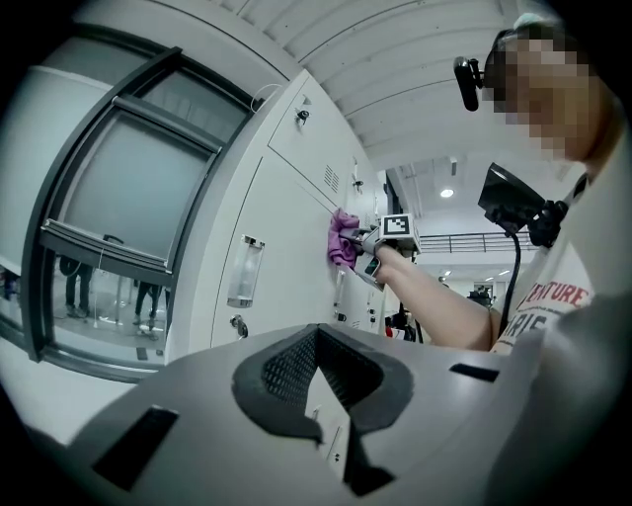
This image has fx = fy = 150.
1. Please report the distance between the lens and the point at [364, 191]. (in cm) No need to be exact.
62 cm
2. Estimate depth: the point at [298, 274]. (in cm) No need to be exact.
31 cm
3. The point at [310, 233] — depth in cm? No need to be exact.
34 cm
